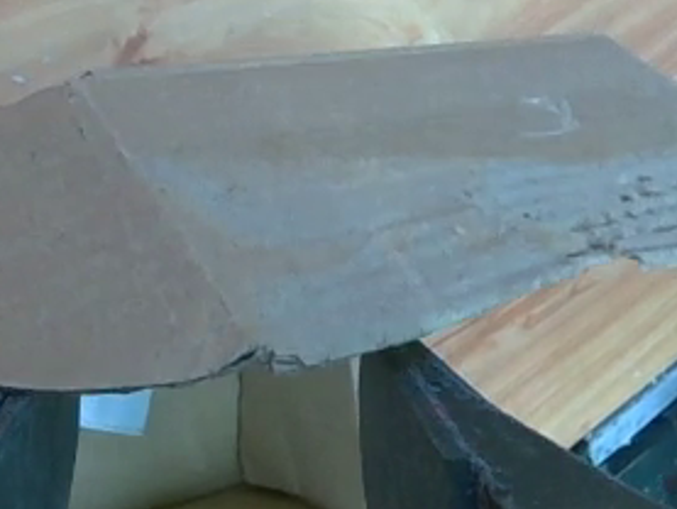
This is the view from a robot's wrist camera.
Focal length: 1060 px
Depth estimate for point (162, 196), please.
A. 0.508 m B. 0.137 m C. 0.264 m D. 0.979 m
B. 0.137 m
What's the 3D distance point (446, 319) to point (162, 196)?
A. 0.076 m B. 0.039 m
B. 0.039 m
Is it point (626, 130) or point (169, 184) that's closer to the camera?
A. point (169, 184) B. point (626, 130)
A. point (169, 184)
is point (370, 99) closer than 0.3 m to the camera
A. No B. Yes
B. Yes
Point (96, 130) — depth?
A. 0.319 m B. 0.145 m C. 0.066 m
B. 0.145 m
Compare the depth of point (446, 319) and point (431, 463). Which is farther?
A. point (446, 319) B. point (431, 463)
A. point (446, 319)
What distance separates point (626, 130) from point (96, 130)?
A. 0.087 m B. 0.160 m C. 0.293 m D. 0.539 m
A. 0.087 m
